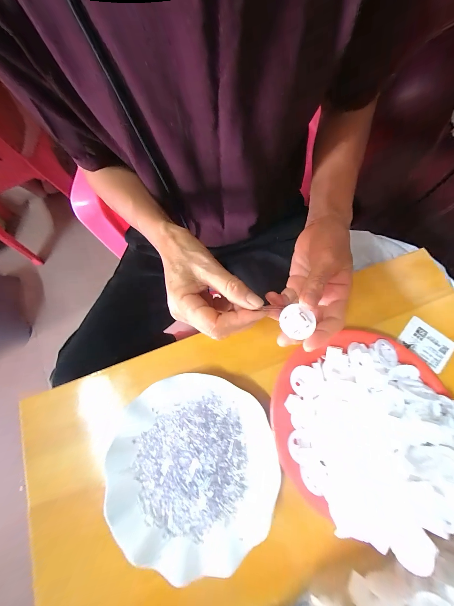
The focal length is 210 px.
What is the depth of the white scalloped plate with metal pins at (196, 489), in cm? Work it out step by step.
Edge pixels: (183, 373), (183, 587)
Real span ≈ 24.5 cm
Apparent span = 587 − 373 = 214 px
Distance = focal length × real span / apparent span = 210 × 24.5 / 214 = 24.0 cm
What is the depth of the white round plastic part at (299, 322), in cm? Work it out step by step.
Edge pixels: (278, 322), (316, 322)
Real span ≈ 3.5 cm
Apparent span = 316 − 278 = 38 px
Distance = focal length × real span / apparent span = 210 × 3.5 / 38 = 19.3 cm
